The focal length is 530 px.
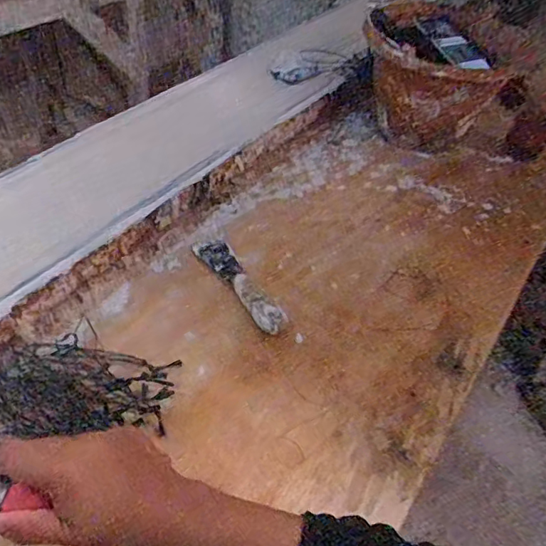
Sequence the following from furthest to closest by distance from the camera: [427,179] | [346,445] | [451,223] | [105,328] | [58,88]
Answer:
[58,88] → [427,179] → [451,223] → [105,328] → [346,445]

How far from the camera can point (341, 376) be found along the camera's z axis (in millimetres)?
539

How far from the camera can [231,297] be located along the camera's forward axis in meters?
0.603

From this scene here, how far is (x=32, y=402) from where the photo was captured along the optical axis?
1.570ft

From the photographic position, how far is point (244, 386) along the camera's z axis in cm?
52.0

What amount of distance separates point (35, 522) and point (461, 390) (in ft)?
1.346

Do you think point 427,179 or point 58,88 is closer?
point 427,179

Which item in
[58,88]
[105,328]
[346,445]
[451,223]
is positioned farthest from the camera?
[58,88]

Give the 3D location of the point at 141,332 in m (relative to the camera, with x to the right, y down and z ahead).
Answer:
(-0.140, 0.063, 0.557)

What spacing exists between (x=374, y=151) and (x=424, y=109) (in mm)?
94

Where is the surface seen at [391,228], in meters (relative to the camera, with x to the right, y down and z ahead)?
(0.157, -0.058, 0.721)

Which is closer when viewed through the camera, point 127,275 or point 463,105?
point 127,275

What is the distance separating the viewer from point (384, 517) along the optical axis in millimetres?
442

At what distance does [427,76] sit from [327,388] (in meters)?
0.488

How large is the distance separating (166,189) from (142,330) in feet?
0.570

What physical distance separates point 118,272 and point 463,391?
39.3 cm

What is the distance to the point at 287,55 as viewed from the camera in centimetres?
85.8

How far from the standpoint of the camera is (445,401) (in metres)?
0.532

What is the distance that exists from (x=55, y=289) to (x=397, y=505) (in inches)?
15.41

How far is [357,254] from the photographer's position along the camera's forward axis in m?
0.685

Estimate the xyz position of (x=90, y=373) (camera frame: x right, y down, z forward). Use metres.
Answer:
(-0.178, 0.098, 0.507)

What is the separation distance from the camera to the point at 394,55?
0.772 metres

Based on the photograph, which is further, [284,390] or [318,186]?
[318,186]
